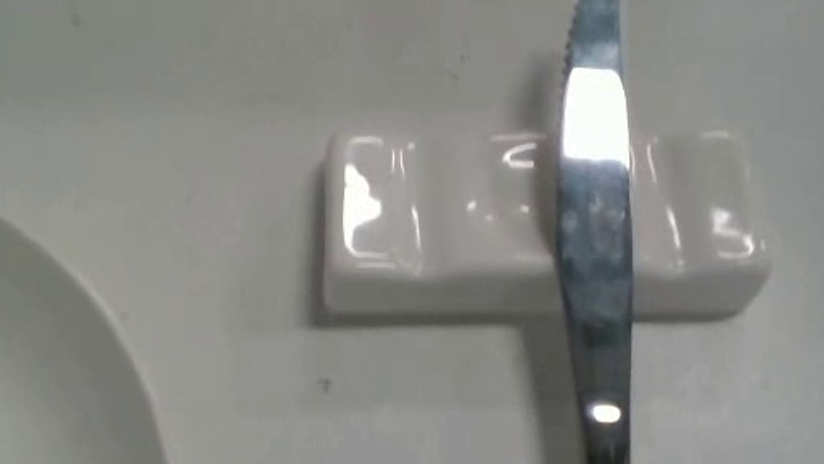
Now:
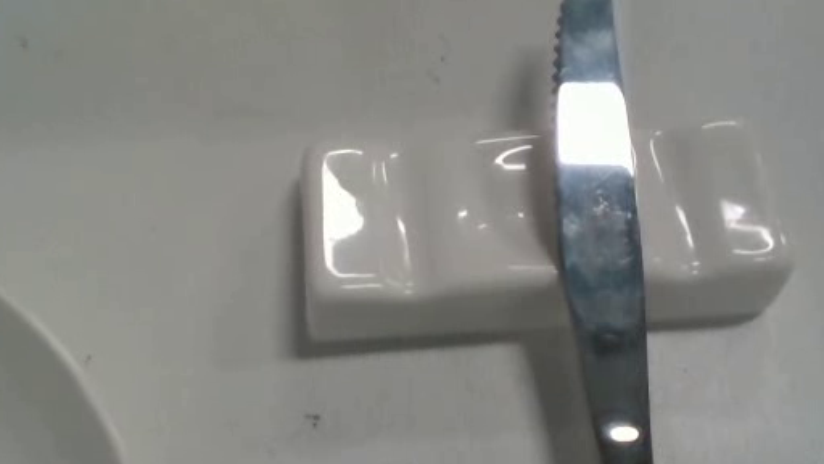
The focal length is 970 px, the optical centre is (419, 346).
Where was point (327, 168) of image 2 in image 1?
[350, 154]
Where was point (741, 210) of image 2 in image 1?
[726, 216]
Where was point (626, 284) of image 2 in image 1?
[616, 277]
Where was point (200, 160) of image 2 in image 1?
[232, 140]
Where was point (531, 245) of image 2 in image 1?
[533, 237]
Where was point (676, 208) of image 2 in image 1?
[667, 210]
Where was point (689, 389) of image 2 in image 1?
[669, 377]
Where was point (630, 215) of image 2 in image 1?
[623, 214]
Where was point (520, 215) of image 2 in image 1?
[525, 209]
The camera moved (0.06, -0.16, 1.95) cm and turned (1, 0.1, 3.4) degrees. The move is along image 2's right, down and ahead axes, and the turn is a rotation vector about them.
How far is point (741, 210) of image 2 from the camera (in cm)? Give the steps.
In image 1: (726, 216)
Lens distortion: small
Without the rotation = (726, 216) rotated by (-1, -0.1, -3.4) degrees = (716, 215)
Shift in x = 716 - 741 = -25 px
Pixels from centre = 716 - 419 = 297 px
Depth = (focal length · move right - pixels from centre · move ahead) / shift = (970 · 0.06 - 297 · 1.95) / (-25) = (58.2 - 579.15) / (-25) = -520.95 / (-25) = 20.8 cm
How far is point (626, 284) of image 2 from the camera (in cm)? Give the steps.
In image 1: (616, 277)
Lens distortion: small
Without the rotation = (616, 277) rotated by (-1, -0.1, -3.4) degrees = (610, 283)
Shift in x = 610 - 626 = -16 px
Pixels from centre = 610 - 419 = 191 px
Depth = (focal length · move right - pixels from centre · move ahead) / shift = (970 · 0.06 - 191 · 1.95) / (-16) = (58.2 - 372.45) / (-16) = -314.25 / (-16) = 19.6 cm
